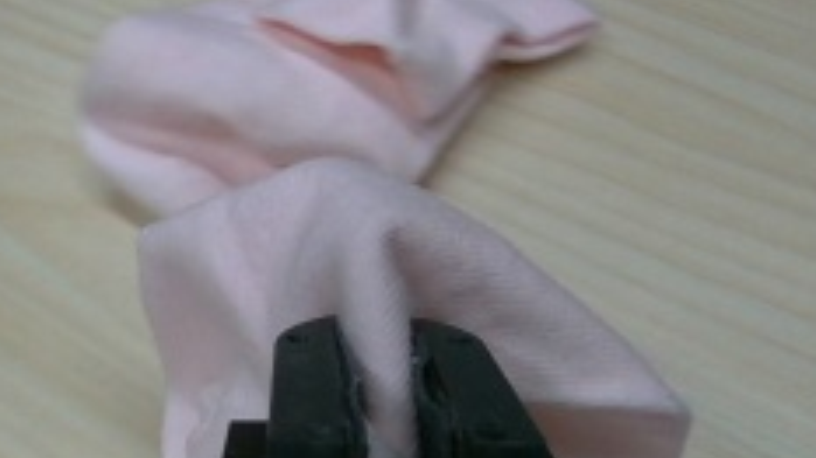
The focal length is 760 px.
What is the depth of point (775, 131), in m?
0.192
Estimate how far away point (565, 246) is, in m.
0.187
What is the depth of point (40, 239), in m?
0.202
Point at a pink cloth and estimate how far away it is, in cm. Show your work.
Location: (320, 64)
Edges: (84, 84), (591, 15)
Apparent size = sqrt((591 - 84)**2 + (84 - 15)**2) = 512 px
True size ~ 13.2 cm
Depth = focal length * true size / apparent size = 760 * 13.2 / 512 = 19.6 cm
